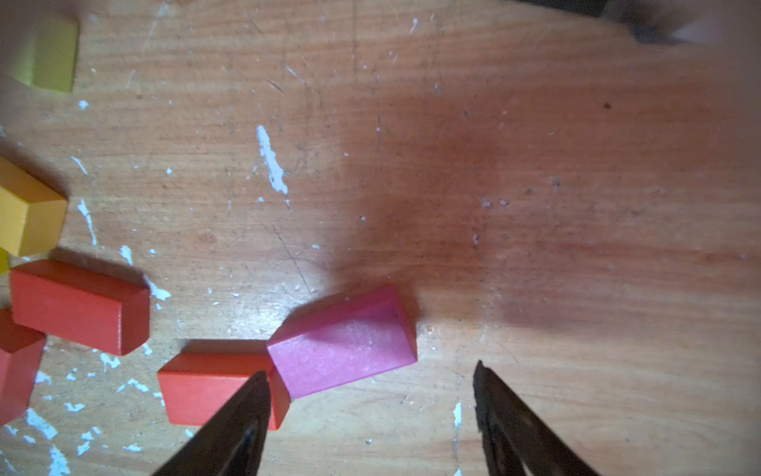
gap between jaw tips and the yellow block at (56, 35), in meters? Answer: 0.180
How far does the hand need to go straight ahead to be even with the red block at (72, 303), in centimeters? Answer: 3.5
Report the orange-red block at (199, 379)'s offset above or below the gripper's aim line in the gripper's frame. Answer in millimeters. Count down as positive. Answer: 26
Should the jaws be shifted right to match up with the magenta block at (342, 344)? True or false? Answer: False
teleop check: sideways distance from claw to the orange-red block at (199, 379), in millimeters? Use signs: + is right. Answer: -82
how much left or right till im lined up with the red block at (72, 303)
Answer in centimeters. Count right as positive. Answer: -14.3
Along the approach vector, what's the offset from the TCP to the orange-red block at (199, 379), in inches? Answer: 0.8
